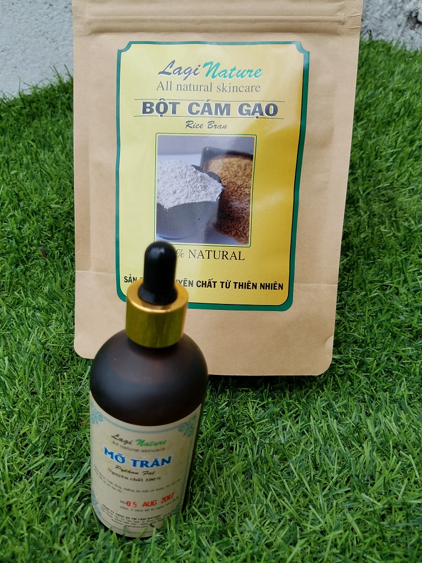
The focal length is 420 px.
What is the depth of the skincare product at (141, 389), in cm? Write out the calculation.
Endpoints: (150, 244), (150, 535)
Actual span ≈ 11.3 cm
Span in pixels = 535 − 244 = 291 px
Distance from the camera = focal length × actual span / span in pixels = 420 × 11.3 / 291 = 16.3 cm
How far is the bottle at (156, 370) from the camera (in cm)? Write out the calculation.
Endpoints: (150, 244), (150, 537)
Actual span ≈ 11.3 cm
Span in pixels = 537 − 244 = 293 px
Distance from the camera = focal length × actual span / span in pixels = 420 × 11.3 / 293 = 16.2 cm
